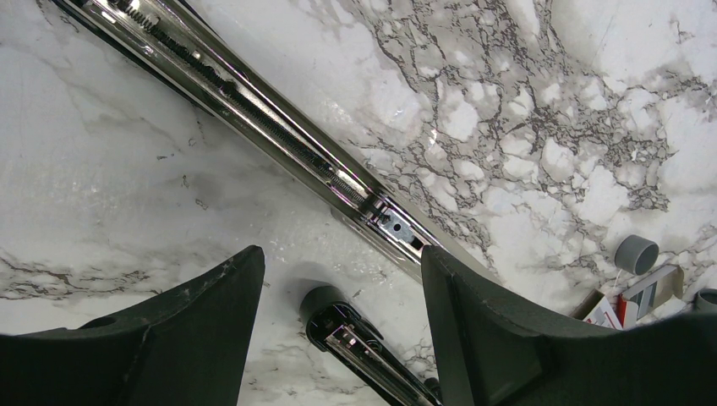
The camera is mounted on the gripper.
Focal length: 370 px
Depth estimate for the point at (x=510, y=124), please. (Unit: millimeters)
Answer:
222
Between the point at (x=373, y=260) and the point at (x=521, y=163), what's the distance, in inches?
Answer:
4.6
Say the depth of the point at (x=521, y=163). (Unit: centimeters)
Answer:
23.7
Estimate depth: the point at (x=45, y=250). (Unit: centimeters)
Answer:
14.8
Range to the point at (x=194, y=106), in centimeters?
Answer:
15.2
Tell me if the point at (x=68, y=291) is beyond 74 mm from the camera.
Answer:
Yes.
